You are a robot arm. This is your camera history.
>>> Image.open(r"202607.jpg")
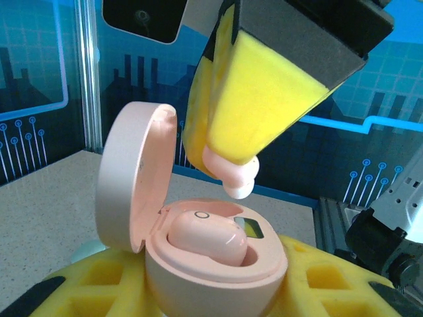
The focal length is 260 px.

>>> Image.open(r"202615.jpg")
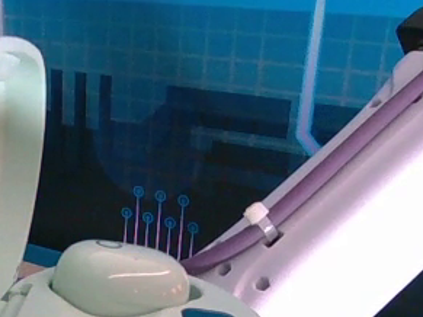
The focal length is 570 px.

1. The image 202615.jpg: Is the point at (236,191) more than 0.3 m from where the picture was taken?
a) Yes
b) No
a) Yes
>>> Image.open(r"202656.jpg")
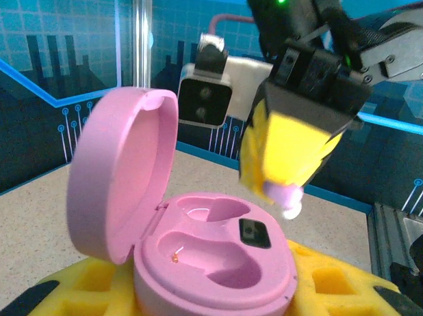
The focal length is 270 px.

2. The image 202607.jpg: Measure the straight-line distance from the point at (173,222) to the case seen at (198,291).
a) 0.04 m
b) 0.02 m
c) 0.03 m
b) 0.02 m
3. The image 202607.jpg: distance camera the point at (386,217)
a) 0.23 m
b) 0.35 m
b) 0.35 m
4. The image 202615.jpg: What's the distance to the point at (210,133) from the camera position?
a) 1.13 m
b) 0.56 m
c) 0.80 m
c) 0.80 m
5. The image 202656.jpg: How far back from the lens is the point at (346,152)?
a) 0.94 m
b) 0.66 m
b) 0.66 m
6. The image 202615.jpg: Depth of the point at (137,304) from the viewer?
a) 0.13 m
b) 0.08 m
b) 0.08 m
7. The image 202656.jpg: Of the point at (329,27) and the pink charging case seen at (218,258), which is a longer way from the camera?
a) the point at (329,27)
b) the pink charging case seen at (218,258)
a) the point at (329,27)
